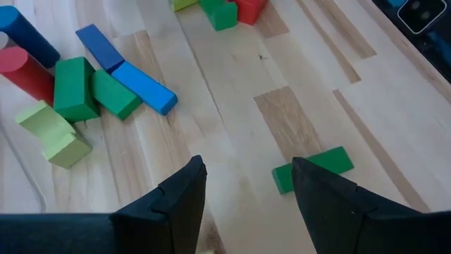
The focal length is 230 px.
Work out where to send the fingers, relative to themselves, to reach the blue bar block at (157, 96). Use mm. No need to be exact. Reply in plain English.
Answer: 85 millimetres to the left, 6 millimetres up and 143 millimetres forward in the hand's frame.
